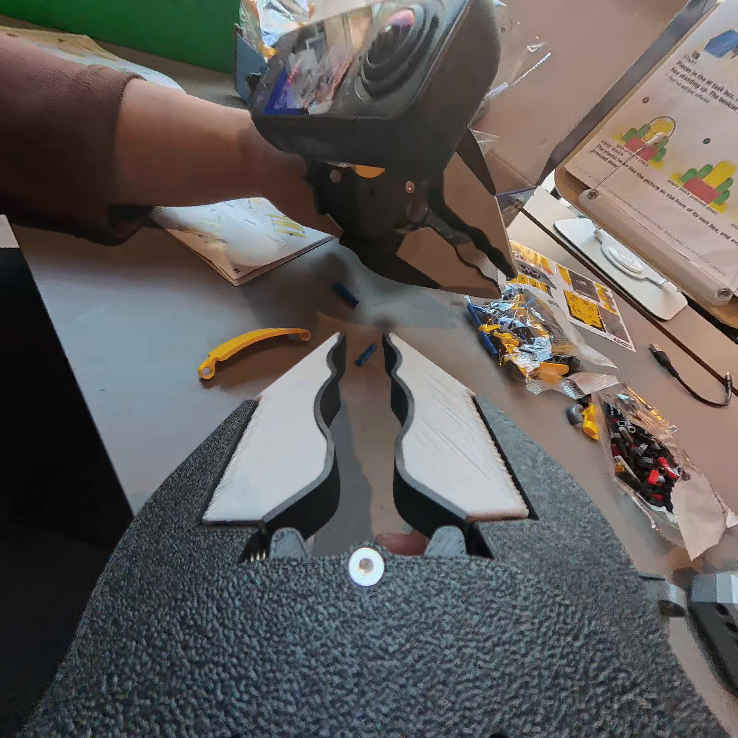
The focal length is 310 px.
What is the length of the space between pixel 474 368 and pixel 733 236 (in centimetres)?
38.6

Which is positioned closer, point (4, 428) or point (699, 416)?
point (4, 428)

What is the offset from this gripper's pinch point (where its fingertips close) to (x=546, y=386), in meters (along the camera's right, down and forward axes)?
(0.142, 0.028, 0.094)

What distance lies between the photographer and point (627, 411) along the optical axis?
10.41 inches

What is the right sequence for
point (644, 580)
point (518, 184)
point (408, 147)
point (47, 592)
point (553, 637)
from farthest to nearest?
point (518, 184) > point (47, 592) > point (644, 580) > point (408, 147) > point (553, 637)

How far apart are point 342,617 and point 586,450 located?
272mm

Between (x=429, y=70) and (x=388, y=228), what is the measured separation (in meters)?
0.10

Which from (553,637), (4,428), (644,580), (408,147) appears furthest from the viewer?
(4,428)

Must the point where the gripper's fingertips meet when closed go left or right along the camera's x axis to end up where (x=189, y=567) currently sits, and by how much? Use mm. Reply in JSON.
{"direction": "left", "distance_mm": 31}

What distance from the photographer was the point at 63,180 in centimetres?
17.6

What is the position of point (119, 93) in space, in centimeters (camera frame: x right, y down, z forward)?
(-13.8, -15.3, 17.2)

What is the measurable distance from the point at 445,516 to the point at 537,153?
48.8 cm

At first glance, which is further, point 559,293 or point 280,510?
point 559,293

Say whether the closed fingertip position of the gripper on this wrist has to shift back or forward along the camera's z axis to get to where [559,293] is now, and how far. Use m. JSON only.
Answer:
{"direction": "forward", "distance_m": 0.233}

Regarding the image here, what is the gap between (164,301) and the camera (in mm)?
194

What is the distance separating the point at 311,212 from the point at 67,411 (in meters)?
0.26

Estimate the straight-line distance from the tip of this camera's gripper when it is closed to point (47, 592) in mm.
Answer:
235

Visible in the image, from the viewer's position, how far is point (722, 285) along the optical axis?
0.36 m

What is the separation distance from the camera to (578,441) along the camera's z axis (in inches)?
9.89

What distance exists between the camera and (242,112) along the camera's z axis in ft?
0.63

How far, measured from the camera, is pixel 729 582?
18.6cm

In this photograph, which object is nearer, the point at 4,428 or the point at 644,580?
the point at 644,580

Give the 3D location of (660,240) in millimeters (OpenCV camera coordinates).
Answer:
(358, -158, 380)

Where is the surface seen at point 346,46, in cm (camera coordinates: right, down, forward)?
(-0.8, -11.0, 10.6)

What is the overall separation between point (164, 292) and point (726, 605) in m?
0.39

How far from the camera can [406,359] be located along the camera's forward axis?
0.12 meters

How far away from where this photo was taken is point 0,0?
0.30 metres
